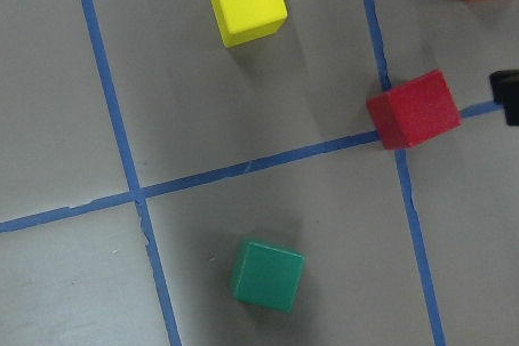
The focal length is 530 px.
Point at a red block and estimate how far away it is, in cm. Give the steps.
Location: (418, 110)
Edges: (401, 84), (426, 140)
Size in pixels = sqrt((426 - 401)^2 + (140 - 84)^2) = 61 px
Real size ≈ 4.9 cm
Depth = focal length * real size / size in pixels = 530 * 4.9 / 61 = 42.6 cm
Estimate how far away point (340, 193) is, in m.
0.482
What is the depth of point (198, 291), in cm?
48.5
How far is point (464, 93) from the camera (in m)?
0.477
